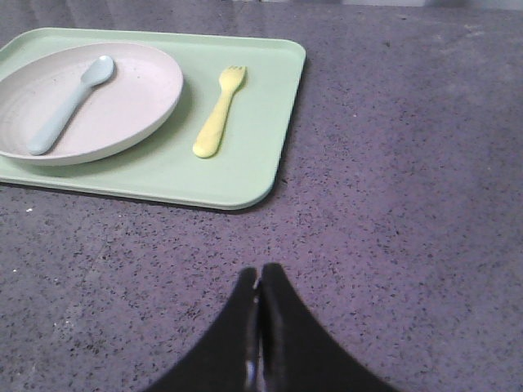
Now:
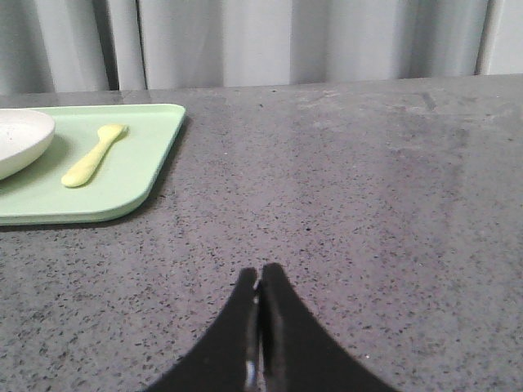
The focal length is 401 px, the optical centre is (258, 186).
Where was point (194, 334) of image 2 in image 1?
hidden
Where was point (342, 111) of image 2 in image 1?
[485, 67]
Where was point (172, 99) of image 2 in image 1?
[289, 21]
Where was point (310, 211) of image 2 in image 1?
[434, 229]
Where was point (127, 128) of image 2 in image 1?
[245, 71]
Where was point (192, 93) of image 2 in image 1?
[309, 13]
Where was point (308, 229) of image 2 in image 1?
[430, 255]
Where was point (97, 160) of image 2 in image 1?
[221, 122]
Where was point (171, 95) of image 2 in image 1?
[287, 13]
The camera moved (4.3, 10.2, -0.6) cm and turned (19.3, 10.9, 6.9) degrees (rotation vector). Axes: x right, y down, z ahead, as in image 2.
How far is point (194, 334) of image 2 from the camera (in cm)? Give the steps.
In image 1: hidden, so can't triangulate
Depth by eye ≈ 20.2 cm
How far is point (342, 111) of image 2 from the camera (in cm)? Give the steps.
In image 1: (485, 67)
Lens distortion: small
Corrected for the turn = (485, 67) rotated by (-19.3, -10.9, -6.9) degrees = (379, 190)
Parallax in y = 190 - 111 = 79 px
Pixels from centre = 190 - 186 = 4 px
Depth = (focal length × move down - pixels from centre × move ahead) / parallax = (401 × 10.2 - 4 × (-0.6)) / 79 = (4090.2 - (-2.4)) / 79 = 4092.6 / 79 = 51.8 cm
